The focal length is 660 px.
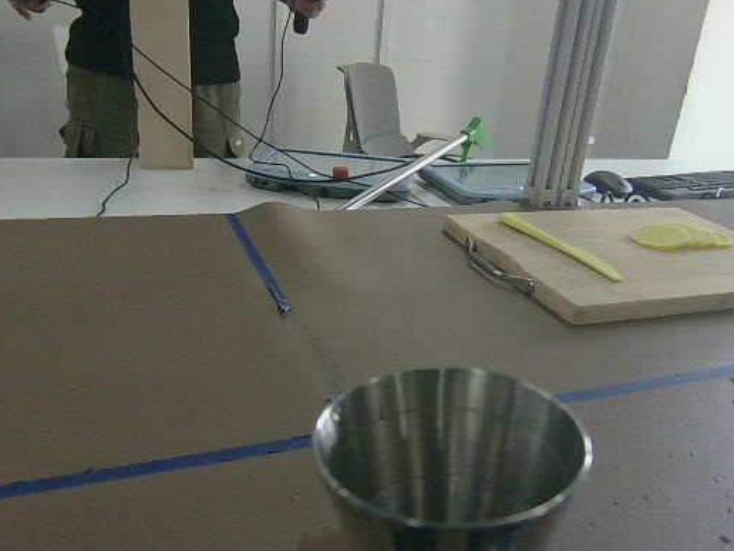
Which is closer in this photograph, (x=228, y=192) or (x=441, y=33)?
(x=228, y=192)

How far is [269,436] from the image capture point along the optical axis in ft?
1.174

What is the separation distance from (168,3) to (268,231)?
0.689 meters

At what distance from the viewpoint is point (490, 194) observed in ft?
3.832

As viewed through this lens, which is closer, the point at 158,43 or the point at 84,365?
the point at 84,365

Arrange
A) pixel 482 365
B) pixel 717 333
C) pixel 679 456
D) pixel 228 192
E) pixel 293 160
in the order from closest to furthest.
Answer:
pixel 679 456, pixel 482 365, pixel 717 333, pixel 228 192, pixel 293 160

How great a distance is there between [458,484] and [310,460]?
0.163 meters

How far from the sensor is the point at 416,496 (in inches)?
7.60

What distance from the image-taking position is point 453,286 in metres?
0.570

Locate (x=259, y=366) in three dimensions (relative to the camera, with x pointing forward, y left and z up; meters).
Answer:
(0.425, 0.069, -0.058)

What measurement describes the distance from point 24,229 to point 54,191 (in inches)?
19.49

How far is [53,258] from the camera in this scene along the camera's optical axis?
56.0 centimetres

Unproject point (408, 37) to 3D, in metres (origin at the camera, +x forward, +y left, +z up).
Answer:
(2.656, -0.168, 0.944)

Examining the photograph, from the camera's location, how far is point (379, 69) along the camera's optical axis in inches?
90.24

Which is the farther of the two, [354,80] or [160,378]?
[354,80]

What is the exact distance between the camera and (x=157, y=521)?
11.64 inches

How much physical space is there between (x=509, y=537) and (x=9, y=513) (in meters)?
0.245

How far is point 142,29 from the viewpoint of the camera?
1.156 metres

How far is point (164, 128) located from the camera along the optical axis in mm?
1220

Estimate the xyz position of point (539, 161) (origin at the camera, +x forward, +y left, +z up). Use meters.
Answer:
(0.789, -0.207, 0.136)

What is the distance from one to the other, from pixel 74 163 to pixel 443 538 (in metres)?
1.255

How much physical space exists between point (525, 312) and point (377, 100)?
72.95 inches

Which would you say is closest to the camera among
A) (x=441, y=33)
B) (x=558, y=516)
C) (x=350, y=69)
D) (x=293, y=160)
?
(x=558, y=516)
